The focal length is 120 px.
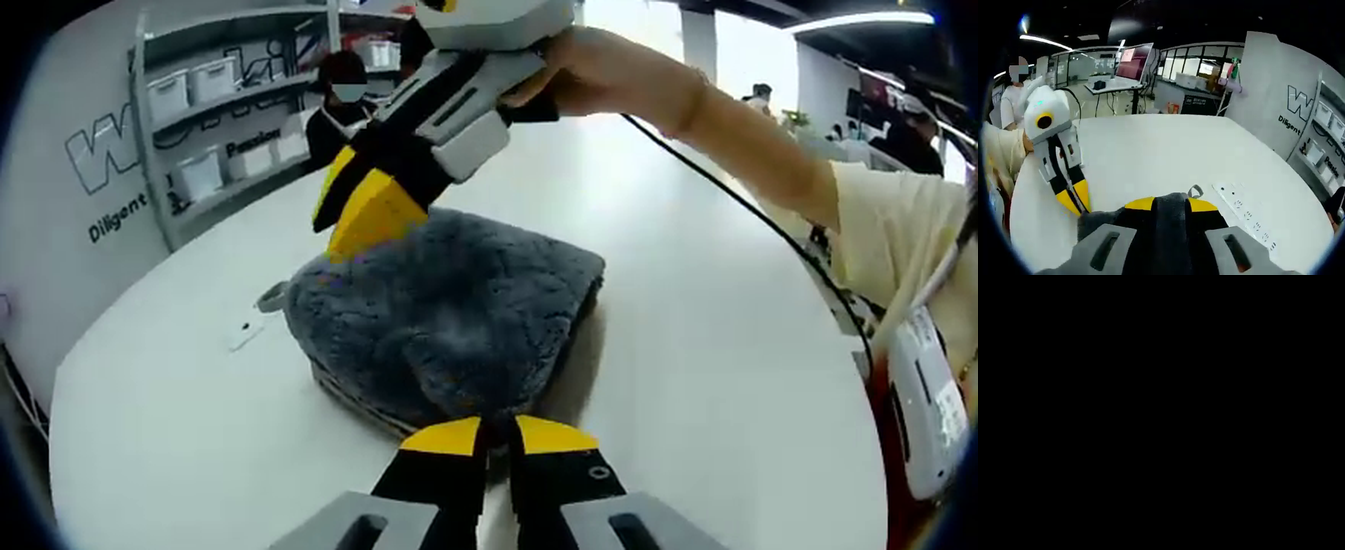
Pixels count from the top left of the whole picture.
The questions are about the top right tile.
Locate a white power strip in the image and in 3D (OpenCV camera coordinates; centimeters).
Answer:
[1241,210], at (18.2, 16.5, 22.3)

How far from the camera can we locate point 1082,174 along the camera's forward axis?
0.434ft

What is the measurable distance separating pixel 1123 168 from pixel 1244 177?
1.208 ft

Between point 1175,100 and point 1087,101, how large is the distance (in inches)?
124.74

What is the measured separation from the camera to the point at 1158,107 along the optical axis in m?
2.784

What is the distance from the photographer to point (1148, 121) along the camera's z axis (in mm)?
527

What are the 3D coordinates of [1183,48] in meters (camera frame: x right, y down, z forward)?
(0.685, -4.166, 4.161)

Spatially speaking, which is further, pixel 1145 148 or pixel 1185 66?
pixel 1185 66

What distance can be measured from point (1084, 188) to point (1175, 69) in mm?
5882

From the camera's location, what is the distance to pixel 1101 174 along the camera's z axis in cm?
24.9

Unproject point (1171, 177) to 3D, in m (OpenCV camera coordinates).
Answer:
(0.007, 0.085, 0.289)

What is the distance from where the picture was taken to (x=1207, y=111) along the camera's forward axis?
7.722 ft

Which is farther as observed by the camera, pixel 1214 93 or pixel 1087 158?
pixel 1214 93

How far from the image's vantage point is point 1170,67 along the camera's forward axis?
5128mm

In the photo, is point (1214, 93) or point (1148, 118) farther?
point (1214, 93)

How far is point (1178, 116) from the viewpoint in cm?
65.0

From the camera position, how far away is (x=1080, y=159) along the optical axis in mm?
138

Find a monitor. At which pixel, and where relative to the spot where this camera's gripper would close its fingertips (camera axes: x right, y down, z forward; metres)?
(1132, 60), offset (-0.216, -0.538, 0.441)

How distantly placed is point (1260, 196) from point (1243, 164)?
15.0 centimetres
